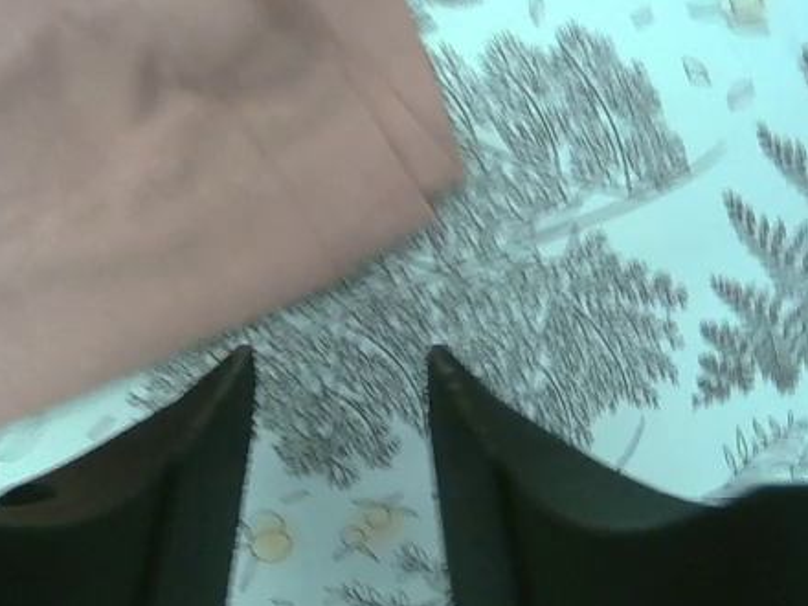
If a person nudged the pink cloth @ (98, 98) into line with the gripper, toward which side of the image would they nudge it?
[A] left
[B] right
[B] right
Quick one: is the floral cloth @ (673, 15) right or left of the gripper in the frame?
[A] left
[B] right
[B] right
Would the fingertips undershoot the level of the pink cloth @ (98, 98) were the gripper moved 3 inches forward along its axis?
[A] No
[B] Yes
[A] No
